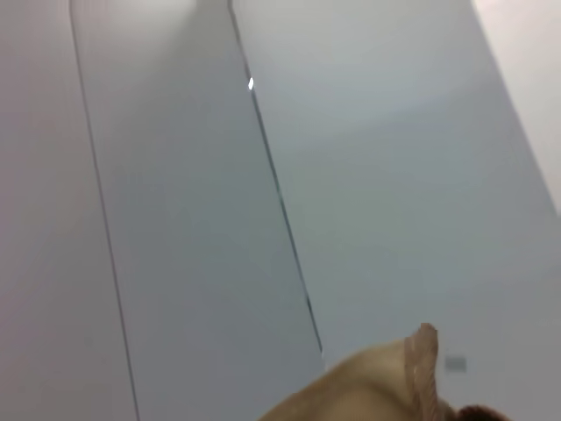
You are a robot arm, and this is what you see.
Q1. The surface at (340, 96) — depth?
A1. In camera coordinates, the surface at (340, 96) has a depth of 37.1 inches.

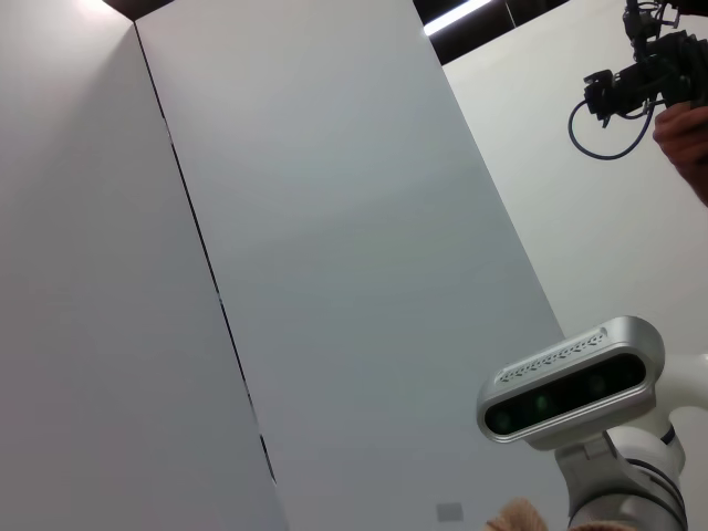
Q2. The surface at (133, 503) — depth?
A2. In camera coordinates, the surface at (133, 503) has a depth of 25.9 inches.

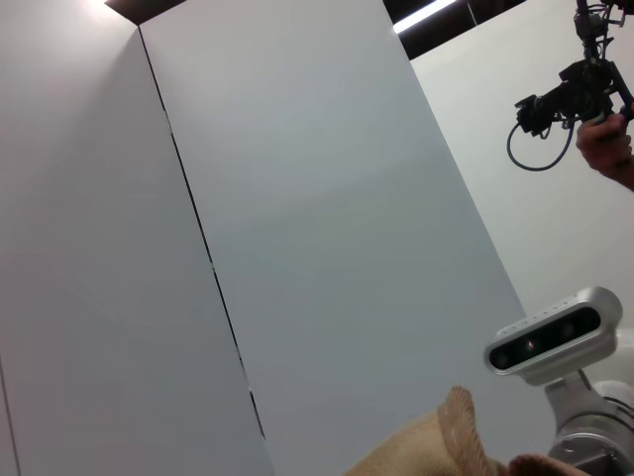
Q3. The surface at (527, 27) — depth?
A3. In camera coordinates, the surface at (527, 27) has a depth of 85.6 inches.

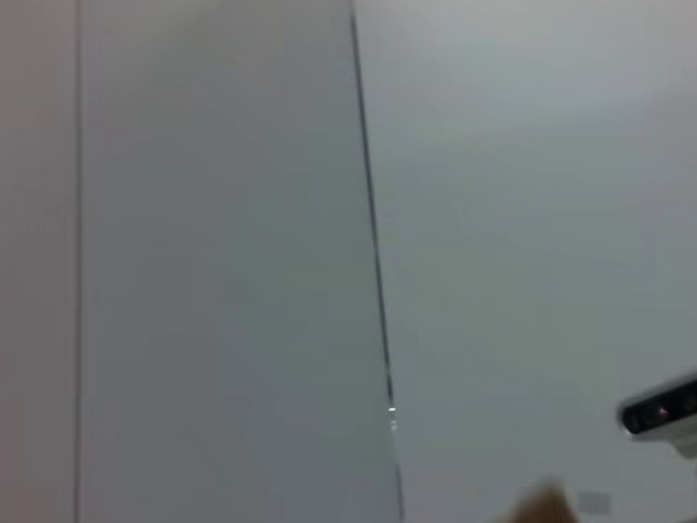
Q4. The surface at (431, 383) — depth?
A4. In camera coordinates, the surface at (431, 383) has a depth of 37.1 inches.

